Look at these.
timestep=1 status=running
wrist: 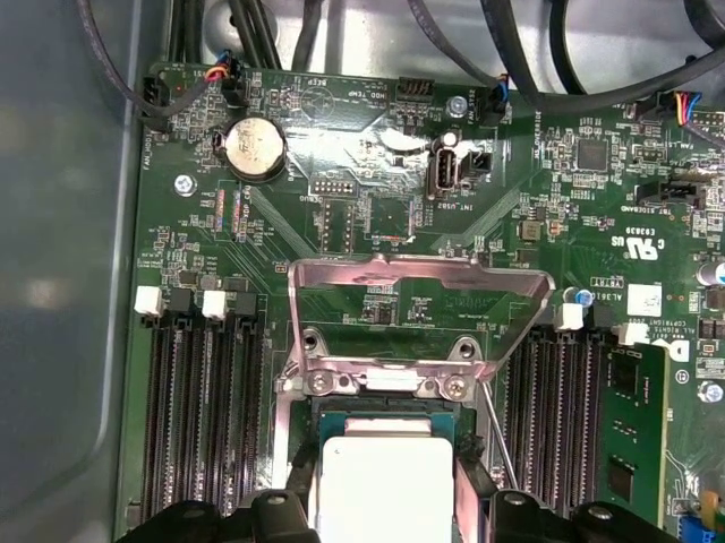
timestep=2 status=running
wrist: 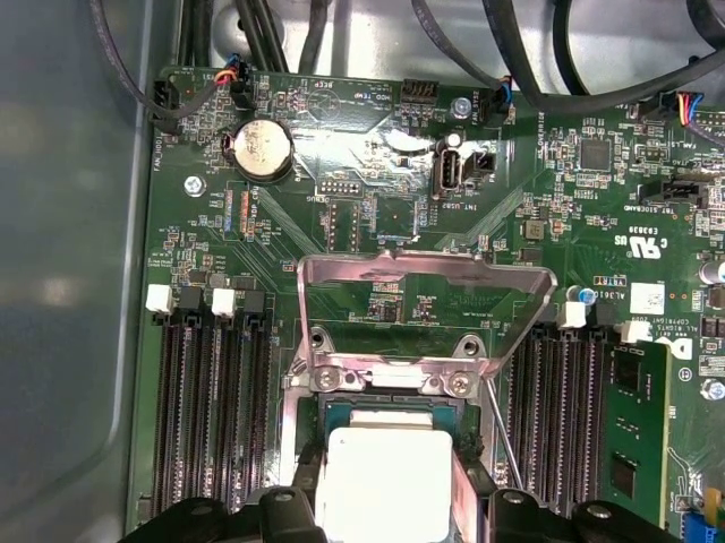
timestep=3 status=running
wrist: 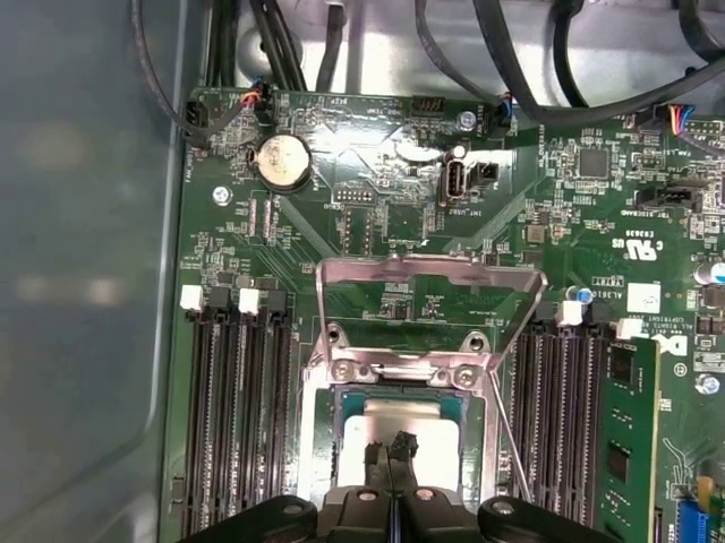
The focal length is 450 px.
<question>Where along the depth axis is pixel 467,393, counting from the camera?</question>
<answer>Around 0.172 m</answer>
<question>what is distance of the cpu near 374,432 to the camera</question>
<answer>Around 0.166 m</answer>
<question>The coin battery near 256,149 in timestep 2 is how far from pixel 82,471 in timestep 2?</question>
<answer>Around 0.116 m</answer>
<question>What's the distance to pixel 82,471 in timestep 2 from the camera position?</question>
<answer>Around 0.134 m</answer>
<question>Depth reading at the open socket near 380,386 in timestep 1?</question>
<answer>Around 0.151 m</answer>
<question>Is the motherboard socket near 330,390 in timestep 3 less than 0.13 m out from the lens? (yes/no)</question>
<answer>No</answer>
